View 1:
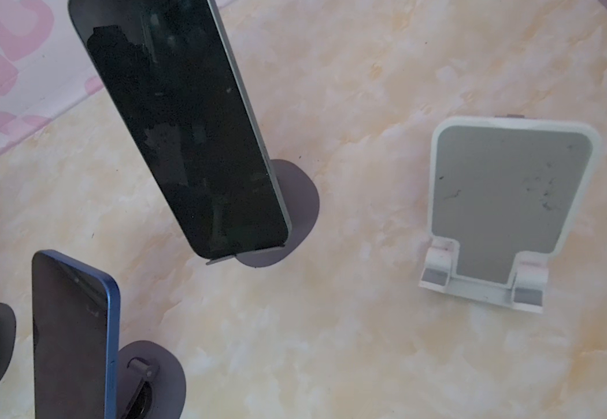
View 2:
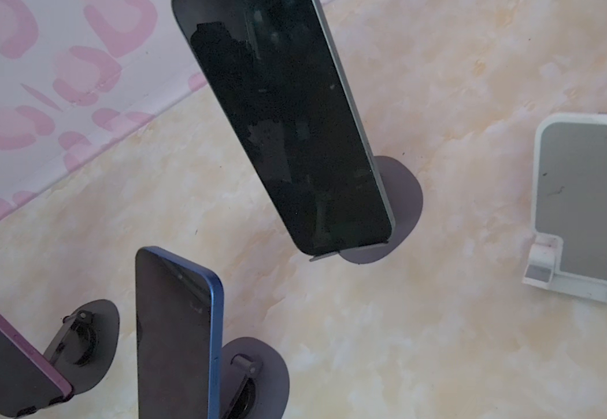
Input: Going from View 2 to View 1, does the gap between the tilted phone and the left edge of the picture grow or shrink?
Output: shrink
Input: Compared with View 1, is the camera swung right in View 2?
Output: no
